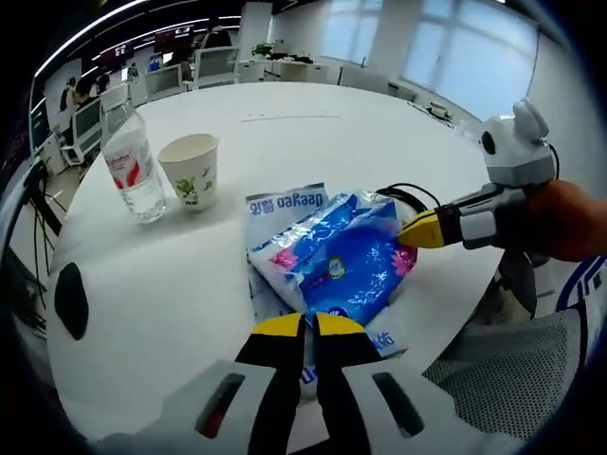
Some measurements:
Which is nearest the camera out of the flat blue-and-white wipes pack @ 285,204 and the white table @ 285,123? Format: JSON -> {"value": "flat blue-and-white wipes pack"}
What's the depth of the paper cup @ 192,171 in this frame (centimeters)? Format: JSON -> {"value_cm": 18.0}
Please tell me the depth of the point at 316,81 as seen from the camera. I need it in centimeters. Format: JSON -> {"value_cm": 275.3}
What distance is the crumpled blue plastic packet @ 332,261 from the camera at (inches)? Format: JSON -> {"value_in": 6.4}
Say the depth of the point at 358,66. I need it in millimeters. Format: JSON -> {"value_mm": 2516}
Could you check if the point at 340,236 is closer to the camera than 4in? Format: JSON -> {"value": false}
